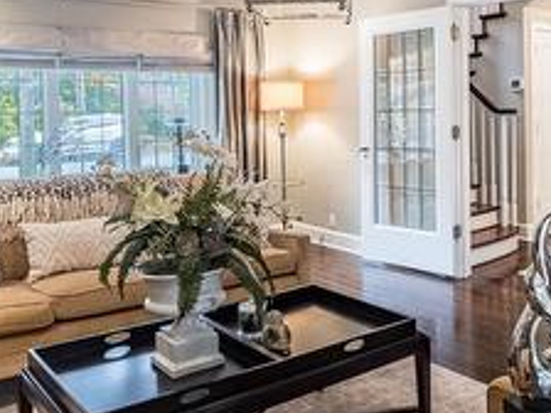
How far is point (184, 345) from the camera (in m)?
2.141
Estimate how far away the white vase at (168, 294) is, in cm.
209.0
